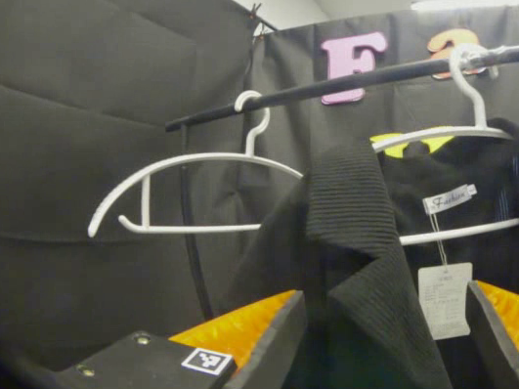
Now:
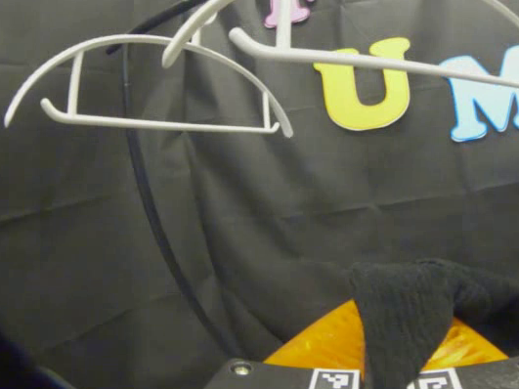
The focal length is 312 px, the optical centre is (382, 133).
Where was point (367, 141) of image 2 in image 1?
hidden
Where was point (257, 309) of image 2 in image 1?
hidden
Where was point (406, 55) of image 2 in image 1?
hidden
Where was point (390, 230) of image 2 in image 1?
hidden
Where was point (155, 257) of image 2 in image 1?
[189, 301]
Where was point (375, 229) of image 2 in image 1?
hidden
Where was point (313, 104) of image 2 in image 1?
hidden
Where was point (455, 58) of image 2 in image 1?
hidden
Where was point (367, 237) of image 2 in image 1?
hidden
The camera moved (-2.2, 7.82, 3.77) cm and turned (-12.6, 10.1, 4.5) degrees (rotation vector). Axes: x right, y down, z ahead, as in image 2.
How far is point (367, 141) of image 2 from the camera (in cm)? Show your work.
In image 1: hidden, so can't triangulate
Depth ≈ 97.2 cm
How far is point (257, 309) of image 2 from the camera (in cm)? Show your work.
In image 1: hidden, so can't triangulate
Depth ≈ 88.5 cm
